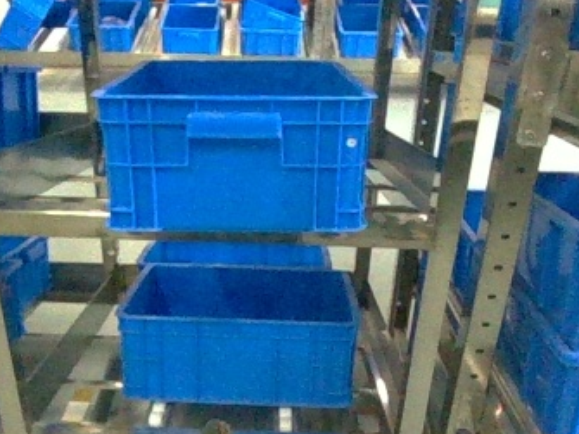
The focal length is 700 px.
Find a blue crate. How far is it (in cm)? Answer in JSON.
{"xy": [213, 334], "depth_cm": 119.1}
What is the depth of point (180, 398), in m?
1.254
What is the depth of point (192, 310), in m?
1.503
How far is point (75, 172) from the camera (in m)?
1.403
